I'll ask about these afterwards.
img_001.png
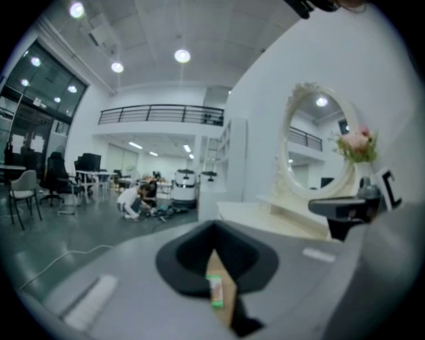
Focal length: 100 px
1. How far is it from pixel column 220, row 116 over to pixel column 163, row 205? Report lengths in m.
Estimated: 3.71 meters.
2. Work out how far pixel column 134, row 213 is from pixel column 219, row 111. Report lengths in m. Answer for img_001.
Looks like 4.54 meters.
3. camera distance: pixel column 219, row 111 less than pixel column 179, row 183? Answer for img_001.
no
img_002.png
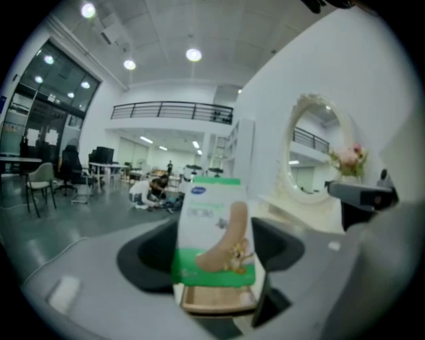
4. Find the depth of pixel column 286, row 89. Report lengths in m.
0.70 meters.
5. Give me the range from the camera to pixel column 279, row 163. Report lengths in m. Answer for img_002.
0.73 meters from the camera.
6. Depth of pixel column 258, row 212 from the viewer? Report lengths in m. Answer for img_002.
I'd say 0.64 meters.
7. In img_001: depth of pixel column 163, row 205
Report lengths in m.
Looks like 2.22 meters.
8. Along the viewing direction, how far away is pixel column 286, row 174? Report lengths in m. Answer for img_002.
Maybe 0.63 meters.
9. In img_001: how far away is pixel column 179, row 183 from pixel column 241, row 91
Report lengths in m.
2.53 meters or so.
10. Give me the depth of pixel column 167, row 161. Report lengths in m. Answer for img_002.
The camera is 7.05 meters from pixel column 167, row 161.
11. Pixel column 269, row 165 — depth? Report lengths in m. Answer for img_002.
The camera is 0.99 meters from pixel column 269, row 165.
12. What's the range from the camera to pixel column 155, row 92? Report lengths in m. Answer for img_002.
Maybe 3.57 meters.
